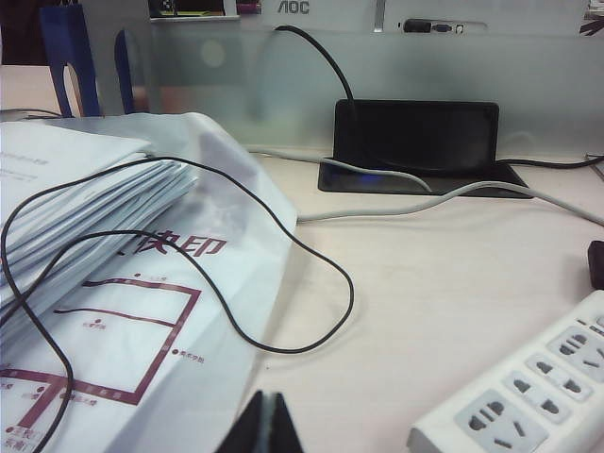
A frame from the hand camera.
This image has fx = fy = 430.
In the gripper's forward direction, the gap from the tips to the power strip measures 9.3 centimetres.
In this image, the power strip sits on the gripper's right.
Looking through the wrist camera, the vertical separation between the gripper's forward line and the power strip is 11.5 centimetres down.
